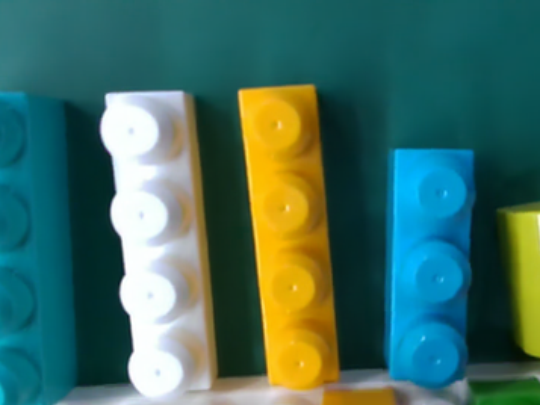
Operator: Tap the blue brick located at (430,185) on its left side, camera view. Does the blue brick located at (430,185) end up closer or farther, relative to the yellow brick located at (279,109)?
[A] closer [B] farther
Robot: B
Operator: If you index the photo as a matrix with rows counted from the top, does the yellow brick located at (279,109) sit in an earlier row than the blue brick located at (430,185)?
[A] yes [B] no
Robot: A
Operator: In Hebrew reading order, which of the yellow brick located at (279,109) or the blue brick located at (430,185) would be read first?
[A] the yellow brick [B] the blue brick
Robot: B
